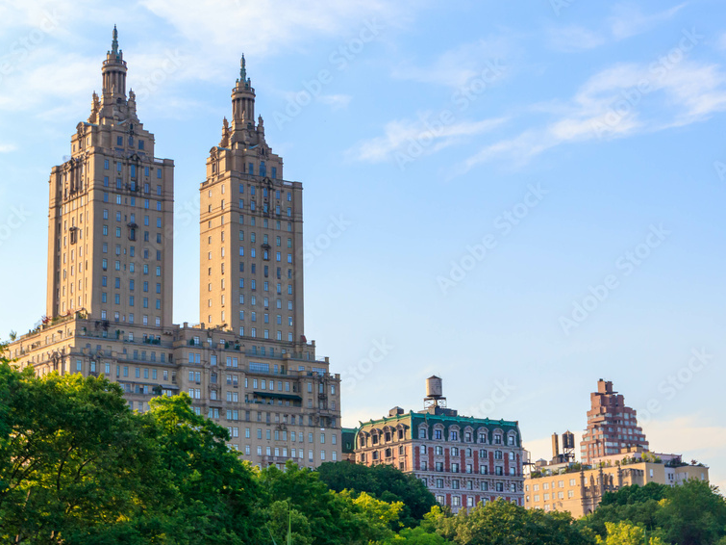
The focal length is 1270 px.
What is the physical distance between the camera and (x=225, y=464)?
250ft

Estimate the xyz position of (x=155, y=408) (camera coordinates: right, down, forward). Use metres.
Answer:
(-12.78, 8.36, 78.41)

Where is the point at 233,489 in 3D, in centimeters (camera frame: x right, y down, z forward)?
(-776, 1296, 7618)

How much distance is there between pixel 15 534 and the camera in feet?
211

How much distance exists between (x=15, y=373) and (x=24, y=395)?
2.32m

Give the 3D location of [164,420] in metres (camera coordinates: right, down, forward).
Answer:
(-11.93, 8.88, 76.78)

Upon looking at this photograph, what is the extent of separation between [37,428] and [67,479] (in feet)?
11.4

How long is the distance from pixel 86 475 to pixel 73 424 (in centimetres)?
311

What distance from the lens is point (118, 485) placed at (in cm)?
6656

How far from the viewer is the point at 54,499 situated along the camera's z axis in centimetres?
6517

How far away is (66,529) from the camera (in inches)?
2521

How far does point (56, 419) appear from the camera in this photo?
65.4 m

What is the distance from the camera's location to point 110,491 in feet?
215

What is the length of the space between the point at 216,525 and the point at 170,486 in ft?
14.5

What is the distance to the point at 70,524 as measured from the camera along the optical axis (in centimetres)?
6467

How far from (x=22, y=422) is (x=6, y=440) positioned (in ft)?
4.12

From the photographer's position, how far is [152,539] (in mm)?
65425

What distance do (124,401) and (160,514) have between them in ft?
21.6
